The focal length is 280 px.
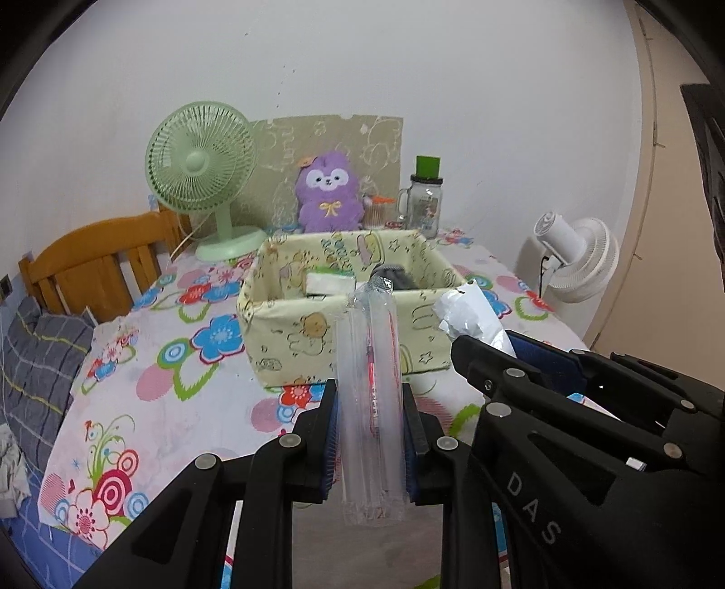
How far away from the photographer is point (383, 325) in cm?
11.7

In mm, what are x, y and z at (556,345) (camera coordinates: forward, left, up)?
(306, -254, -38)

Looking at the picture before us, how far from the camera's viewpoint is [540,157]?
2.059 ft

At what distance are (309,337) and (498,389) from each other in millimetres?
159

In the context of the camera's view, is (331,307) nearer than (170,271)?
Yes

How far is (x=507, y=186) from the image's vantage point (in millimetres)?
678

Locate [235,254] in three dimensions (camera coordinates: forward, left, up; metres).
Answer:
(0.510, 0.262, 0.125)

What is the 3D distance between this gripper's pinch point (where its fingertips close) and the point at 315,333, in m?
0.095

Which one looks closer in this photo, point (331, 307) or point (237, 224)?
point (331, 307)

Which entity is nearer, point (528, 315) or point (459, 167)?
point (528, 315)

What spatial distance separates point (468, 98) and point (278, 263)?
655mm

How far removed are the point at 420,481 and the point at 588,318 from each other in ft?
4.877

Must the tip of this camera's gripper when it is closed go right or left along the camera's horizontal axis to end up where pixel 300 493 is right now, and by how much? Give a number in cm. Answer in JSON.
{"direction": "left", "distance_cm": 1.7}

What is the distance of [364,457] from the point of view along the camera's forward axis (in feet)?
0.293

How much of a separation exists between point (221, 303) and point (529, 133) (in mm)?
894

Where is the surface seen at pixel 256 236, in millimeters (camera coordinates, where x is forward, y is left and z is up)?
(557, 236, 174)

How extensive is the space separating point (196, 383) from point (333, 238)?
227 mm

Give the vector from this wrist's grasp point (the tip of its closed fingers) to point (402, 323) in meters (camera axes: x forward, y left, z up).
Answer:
(0.094, -0.030, 0.029)

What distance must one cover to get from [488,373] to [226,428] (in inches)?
8.69

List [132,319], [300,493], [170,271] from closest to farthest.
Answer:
[300,493] < [132,319] < [170,271]

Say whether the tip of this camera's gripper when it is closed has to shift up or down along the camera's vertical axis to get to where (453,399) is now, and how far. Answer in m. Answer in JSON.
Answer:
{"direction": "down", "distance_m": 0.043}

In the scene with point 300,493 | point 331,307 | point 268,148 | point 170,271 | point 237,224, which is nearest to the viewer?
point 300,493

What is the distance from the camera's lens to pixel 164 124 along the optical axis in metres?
0.290

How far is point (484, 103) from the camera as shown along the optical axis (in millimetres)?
530

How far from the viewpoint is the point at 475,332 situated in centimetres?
12.4

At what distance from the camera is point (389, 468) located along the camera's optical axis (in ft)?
0.282

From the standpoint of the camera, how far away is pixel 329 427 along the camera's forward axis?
0.084m
